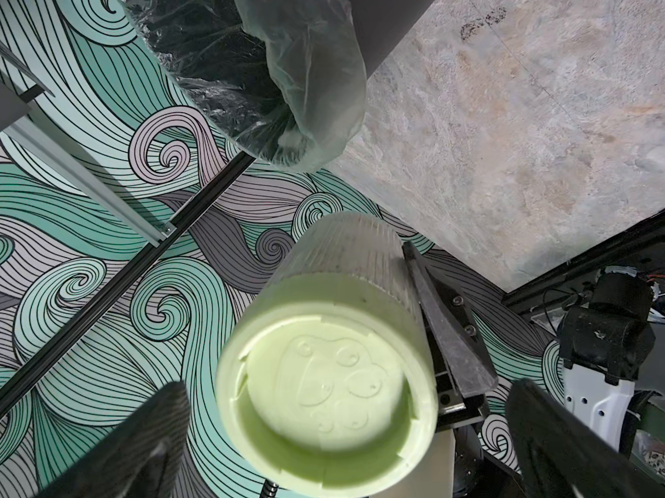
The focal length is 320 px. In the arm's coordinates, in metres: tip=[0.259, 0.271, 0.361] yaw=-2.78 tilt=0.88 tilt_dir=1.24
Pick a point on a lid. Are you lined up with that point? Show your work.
Lid: at (326, 397)
Going straight down, the gripper lands at: (385, 333)
Error right in the picture ≈ -0.004 m
Error up in the picture ≈ -0.028 m
Picture right, in the arm's axes = (cos(yaw), sin(yaw)) = (cos(-2.78), sin(-2.78)) = (-0.935, -0.354)
Picture up, in the arm's axes = (-sin(yaw), cos(yaw)) = (0.354, -0.935)
Move = error right · picture right + error up · picture up = -0.004 · (-0.935, -0.354) + (-0.028) · (0.354, -0.935) = (-0.006, 0.028) m
Goal = tip + move = (0.259, 0.271) + (-0.006, 0.028) = (0.253, 0.299) m
Distance to move = √((-0.006)² + 0.028²) = 0.029 m
Lined up (within 0.02 m)? 0.029 ≥ 0.02, so no
